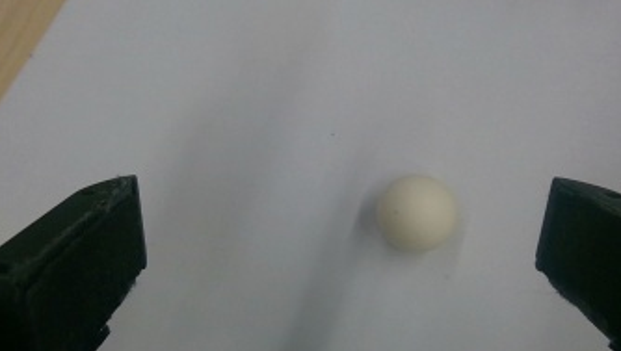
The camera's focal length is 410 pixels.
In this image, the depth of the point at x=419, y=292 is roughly 222 millimetres.
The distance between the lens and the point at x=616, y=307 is 72 millimetres.
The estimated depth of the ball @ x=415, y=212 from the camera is 197 millimetres.
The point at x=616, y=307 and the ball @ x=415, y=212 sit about 125 millimetres from each other.
